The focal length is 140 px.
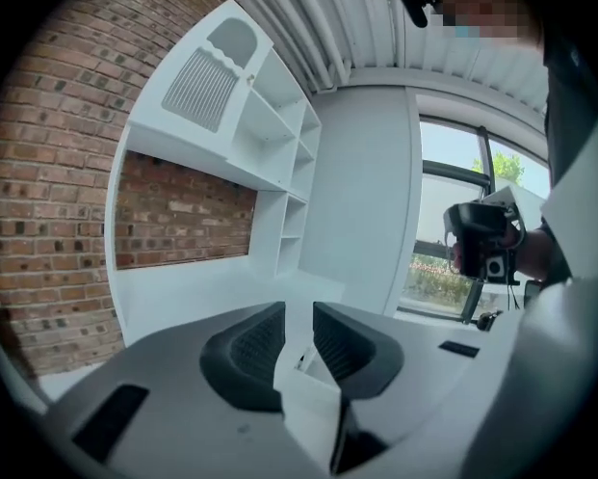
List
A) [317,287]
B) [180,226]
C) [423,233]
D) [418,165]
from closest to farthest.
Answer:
1. [180,226]
2. [317,287]
3. [418,165]
4. [423,233]

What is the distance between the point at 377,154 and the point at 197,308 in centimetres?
161.6

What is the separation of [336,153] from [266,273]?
1.236m

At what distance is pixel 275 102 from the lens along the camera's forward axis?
29.58 inches

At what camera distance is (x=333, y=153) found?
4.118ft

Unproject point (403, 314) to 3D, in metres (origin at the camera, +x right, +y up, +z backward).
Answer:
(1.044, -0.771, -1.186)

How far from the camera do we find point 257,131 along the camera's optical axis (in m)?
0.700

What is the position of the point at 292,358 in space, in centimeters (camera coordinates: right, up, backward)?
(-1.9, -32.0, -33.0)

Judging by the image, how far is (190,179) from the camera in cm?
56.6

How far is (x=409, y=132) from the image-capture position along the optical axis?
0.952 metres

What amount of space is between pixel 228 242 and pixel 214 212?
0.216 metres

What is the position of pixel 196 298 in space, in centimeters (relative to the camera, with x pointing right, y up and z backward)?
(-39.8, -23.2, -48.0)

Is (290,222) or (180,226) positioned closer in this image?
(180,226)

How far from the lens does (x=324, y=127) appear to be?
1.287 m

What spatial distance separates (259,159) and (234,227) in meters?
0.467

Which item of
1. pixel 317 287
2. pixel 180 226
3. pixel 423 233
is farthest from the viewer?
pixel 423 233

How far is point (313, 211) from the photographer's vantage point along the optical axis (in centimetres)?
134.5

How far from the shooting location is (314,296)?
0.716m

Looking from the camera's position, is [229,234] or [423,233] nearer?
[229,234]

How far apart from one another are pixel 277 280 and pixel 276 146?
0.804m

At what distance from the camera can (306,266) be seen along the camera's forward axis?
1384 mm

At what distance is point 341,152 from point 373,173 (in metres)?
0.371

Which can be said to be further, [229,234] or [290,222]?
[290,222]
